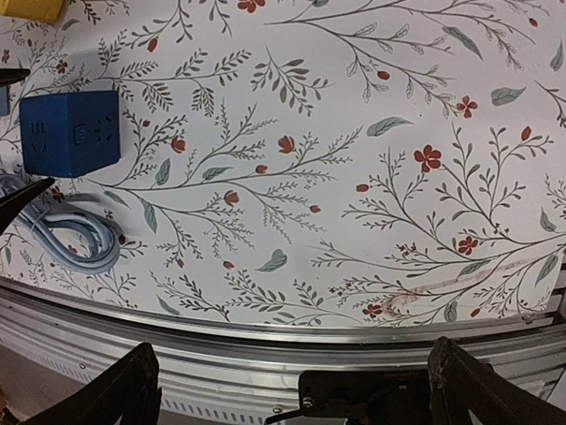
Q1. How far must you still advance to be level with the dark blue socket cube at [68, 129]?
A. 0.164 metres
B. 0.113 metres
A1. B. 0.113 metres

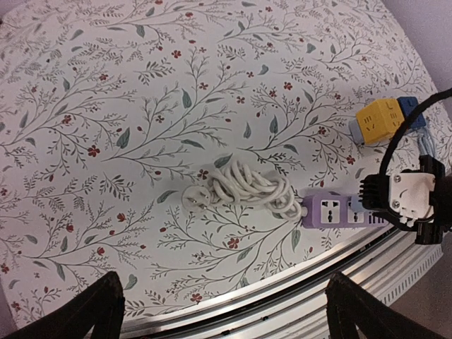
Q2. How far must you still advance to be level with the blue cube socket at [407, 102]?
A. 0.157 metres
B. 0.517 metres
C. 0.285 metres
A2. C. 0.285 metres

